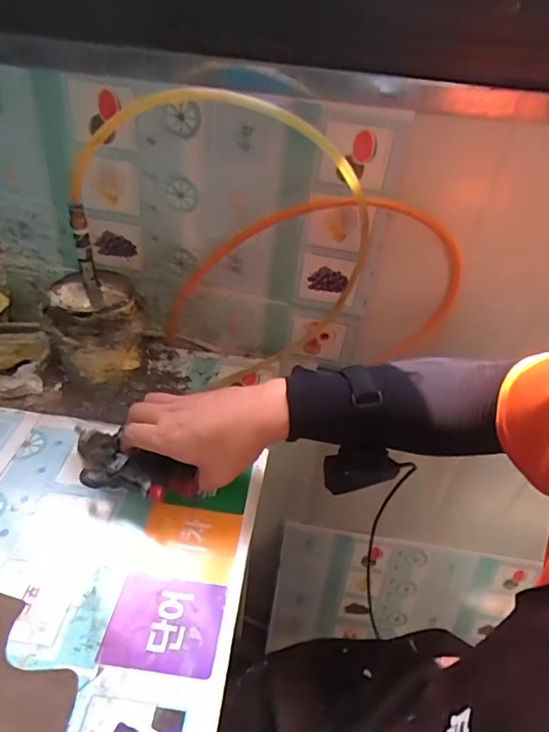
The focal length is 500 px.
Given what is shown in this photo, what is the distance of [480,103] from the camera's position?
17.36 inches

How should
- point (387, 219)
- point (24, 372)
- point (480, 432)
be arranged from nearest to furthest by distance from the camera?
point (480, 432)
point (387, 219)
point (24, 372)

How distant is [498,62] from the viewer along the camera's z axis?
409 millimetres

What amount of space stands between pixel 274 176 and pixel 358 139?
0.301 ft

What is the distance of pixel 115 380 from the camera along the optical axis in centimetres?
56.4

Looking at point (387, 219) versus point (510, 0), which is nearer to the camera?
point (510, 0)

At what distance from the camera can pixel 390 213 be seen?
493mm

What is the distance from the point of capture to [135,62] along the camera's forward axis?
1.584 ft

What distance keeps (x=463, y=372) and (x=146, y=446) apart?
0.29 metres

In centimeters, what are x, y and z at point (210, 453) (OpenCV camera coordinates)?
(-5.6, 7.6, 43.2)

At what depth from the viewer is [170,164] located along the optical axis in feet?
1.75

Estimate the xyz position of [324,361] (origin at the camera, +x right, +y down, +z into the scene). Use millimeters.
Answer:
(66, -6, 657)

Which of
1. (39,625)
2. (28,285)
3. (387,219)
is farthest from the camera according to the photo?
(28,285)

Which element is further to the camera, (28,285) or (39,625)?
(28,285)

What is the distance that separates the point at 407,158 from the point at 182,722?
20.40 inches

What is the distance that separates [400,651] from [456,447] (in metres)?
0.27

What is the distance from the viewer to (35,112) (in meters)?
0.53

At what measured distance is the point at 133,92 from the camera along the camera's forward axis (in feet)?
1.66

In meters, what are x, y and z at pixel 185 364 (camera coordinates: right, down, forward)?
(-0.112, -0.001, 0.629)

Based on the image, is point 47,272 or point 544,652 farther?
point 47,272

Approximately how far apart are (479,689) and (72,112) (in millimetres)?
617

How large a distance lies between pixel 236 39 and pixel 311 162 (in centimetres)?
18.9

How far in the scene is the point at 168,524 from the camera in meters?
0.46
